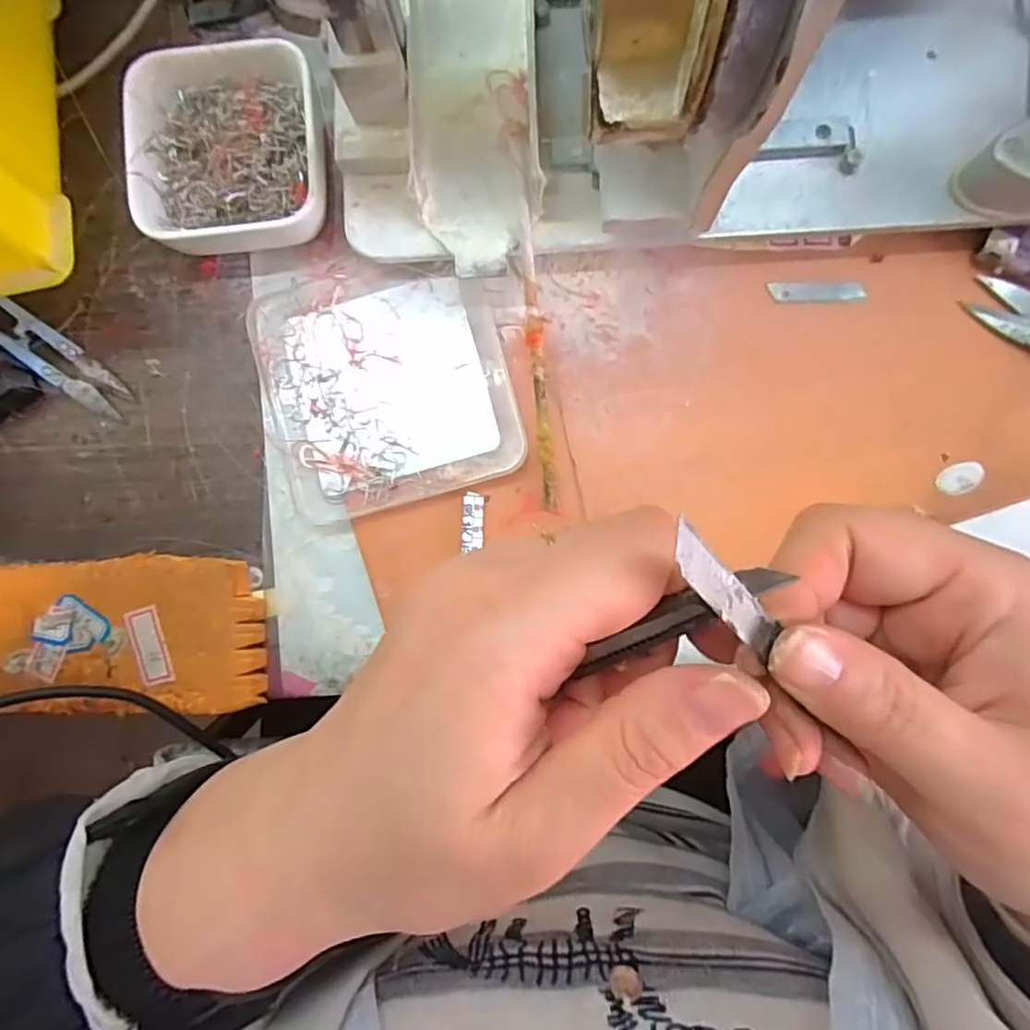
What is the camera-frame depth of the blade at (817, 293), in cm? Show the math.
Opposite edges: (768, 293), (866, 293)
Physical span parallel to the image plane ≈ 4.3 cm
Span in the image = 866 - 768 = 98 px
Focal length ≈ 640 px
Depth = focal length · physical span / span in the image = 640 · 4.3 / 98 = 28.1 cm
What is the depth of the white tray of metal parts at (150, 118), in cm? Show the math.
Opposite edges: (223, 42), (223, 255)
Physical span parallel to the image plane ≈ 9.4 cm
Span in the image = 255 - 42 = 213 px
Depth = focal length · physical span / span in the image = 640 · 9.4 / 213 = 28.2 cm
